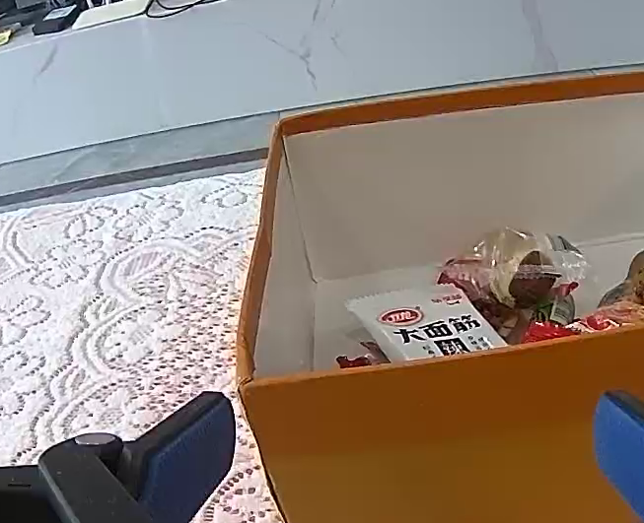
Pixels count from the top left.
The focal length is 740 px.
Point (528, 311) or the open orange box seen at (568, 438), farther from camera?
That's point (528, 311).
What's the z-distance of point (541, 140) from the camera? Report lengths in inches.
Looks like 15.7 inches.
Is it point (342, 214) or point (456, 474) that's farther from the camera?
It would be point (342, 214).
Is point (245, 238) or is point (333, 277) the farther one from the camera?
I'd go with point (245, 238).
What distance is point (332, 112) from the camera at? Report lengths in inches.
It's 15.5 inches away.
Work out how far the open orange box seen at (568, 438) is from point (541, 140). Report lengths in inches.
~8.2 inches
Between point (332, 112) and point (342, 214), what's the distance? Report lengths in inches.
It comes to 2.5 inches.
